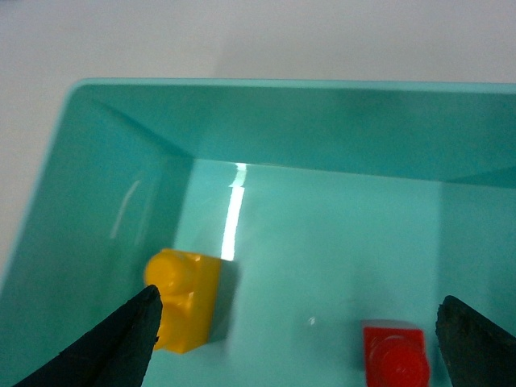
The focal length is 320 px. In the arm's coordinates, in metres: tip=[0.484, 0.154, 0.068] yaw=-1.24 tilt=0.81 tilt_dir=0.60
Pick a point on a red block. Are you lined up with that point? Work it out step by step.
Red block: pixel (395, 358)
Spot straight below the gripper: (325, 279)
Error right in the picture ≈ 0.037 m
Error up in the picture ≈ -0.038 m
Picture right, in the arm's axes = (cos(yaw), sin(yaw)) = (cos(-1.24), sin(-1.24)) = (0.325, -0.946)
Picture up, in the arm's axes = (-sin(yaw), cos(yaw)) = (0.946, 0.325)
Move = error right × picture right + error up × picture up = 0.037 × (0.325, -0.946) + (-0.038) × (0.946, 0.325) = (-0.024, -0.047) m
Goal = tip + move = (0.484, 0.154) + (-0.024, -0.047) = (0.460, 0.107) m
Length of the move = √((-0.024)² + (-0.047)²) = 0.053 m
Lined up (within 0.02 m)? 0.053 ≥ 0.02, so no
